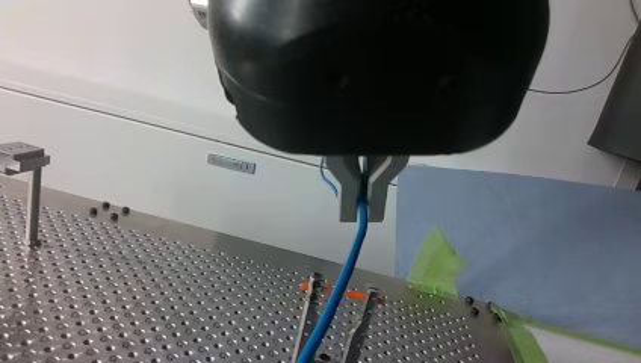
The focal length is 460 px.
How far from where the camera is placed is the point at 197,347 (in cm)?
41.3

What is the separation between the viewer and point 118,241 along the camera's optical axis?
1.861ft

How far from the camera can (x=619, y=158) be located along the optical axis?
1175mm

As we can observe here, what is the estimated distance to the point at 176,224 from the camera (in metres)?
0.66

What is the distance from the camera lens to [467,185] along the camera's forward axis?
1.02 metres

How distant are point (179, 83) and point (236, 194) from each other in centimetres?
39.8

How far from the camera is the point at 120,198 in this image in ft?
3.83

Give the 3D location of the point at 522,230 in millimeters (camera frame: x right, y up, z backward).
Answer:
(384, -68, -900)

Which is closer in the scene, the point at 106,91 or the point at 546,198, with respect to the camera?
the point at 546,198

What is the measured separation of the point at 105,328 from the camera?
410 mm

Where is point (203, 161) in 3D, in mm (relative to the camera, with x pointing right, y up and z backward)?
(-298, 84, -1118)

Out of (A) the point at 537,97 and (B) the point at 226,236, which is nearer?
(B) the point at 226,236

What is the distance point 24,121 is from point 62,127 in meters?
0.10

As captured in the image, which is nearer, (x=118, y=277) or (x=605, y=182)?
(x=118, y=277)

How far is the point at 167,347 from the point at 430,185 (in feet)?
2.38

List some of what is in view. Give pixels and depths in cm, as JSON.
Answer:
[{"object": "flat-headed post", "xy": [30, 198], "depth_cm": 49.8}]

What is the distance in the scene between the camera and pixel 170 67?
128.2 cm

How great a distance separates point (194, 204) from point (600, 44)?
1057mm
